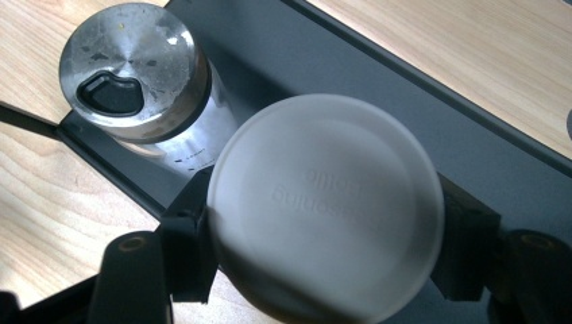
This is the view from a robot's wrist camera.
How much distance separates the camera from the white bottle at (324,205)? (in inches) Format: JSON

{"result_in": 3.1}

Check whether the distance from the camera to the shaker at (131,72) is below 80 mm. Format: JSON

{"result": false}

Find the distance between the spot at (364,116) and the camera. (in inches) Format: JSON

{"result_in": 3.4}

